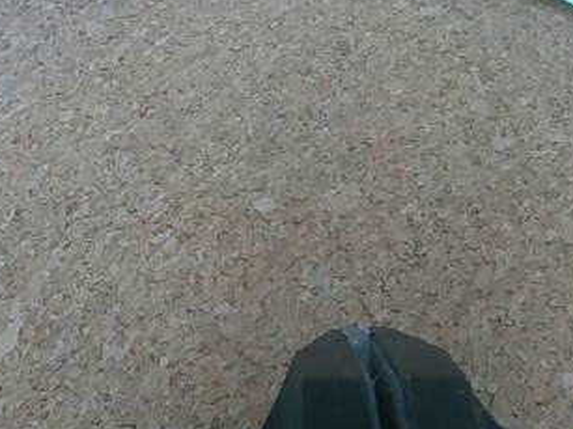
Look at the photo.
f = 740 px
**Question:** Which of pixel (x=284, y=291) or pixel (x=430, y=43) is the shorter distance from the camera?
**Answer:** pixel (x=284, y=291)

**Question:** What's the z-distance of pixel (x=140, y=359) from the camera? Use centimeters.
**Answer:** 10.6

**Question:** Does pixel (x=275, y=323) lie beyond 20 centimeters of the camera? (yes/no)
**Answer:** No.

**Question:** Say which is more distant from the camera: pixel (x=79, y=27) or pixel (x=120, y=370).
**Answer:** pixel (x=79, y=27)

